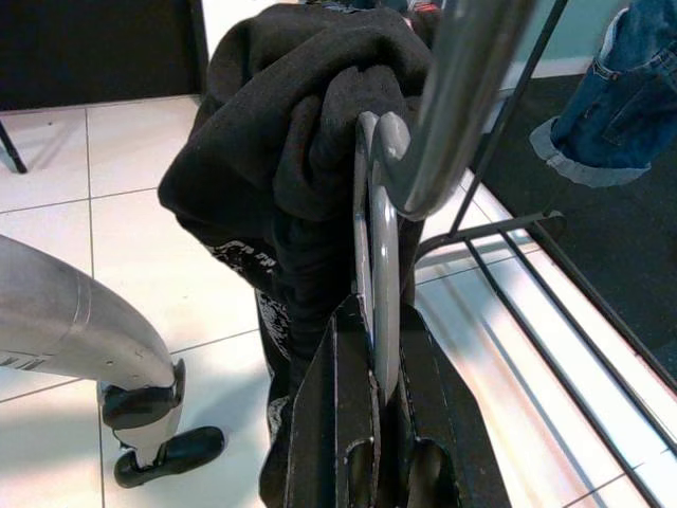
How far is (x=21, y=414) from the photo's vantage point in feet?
2.549

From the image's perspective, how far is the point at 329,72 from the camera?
11.9 cm

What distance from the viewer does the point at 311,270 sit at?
131mm

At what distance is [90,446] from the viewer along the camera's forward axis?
755mm

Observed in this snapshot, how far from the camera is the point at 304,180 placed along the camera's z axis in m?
0.122

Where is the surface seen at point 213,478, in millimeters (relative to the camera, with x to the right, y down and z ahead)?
(-215, 399, 745)

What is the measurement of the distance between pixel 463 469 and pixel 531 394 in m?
0.976

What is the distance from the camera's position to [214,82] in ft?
0.601

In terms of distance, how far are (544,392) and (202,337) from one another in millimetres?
739

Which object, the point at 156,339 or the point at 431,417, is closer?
the point at 431,417

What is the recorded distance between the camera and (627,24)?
0.450 metres

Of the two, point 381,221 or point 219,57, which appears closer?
point 381,221

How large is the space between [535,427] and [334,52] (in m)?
0.942

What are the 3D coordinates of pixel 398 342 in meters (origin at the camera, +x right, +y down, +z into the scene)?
(0.010, 0.016, 0.074)

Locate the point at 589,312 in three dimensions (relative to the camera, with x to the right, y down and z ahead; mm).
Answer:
(635, 161, 1079)

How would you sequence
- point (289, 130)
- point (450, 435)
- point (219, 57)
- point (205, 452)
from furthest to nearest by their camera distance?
point (205, 452), point (219, 57), point (289, 130), point (450, 435)

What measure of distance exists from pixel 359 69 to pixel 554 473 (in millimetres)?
930

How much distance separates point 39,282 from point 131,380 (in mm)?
167

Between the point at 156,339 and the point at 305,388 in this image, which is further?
the point at 156,339

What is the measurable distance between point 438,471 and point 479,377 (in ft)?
3.093

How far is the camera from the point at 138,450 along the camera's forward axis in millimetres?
625

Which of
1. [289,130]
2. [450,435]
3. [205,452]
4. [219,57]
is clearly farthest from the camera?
[205,452]

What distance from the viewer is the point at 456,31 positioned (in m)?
0.064
